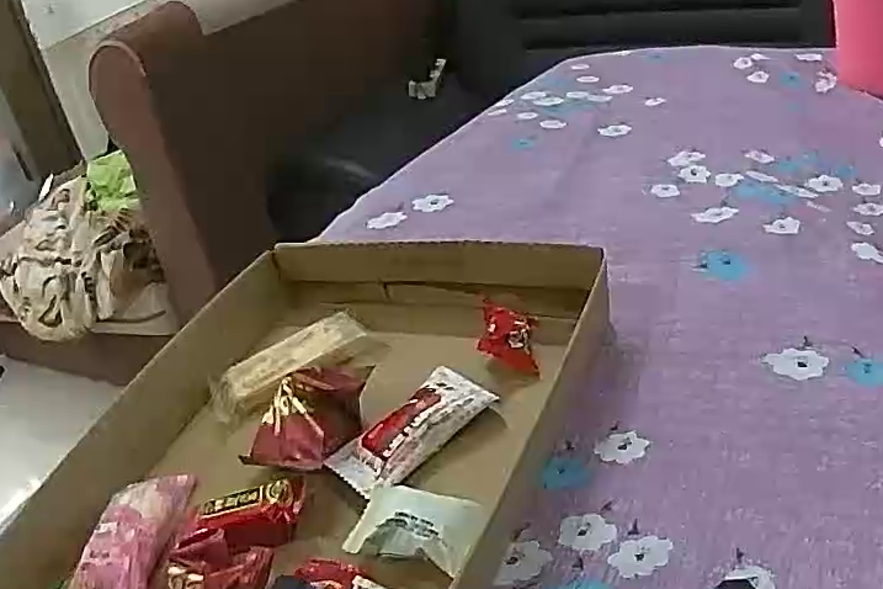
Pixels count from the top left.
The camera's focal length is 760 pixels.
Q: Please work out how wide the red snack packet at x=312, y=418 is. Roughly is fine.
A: 4 cm
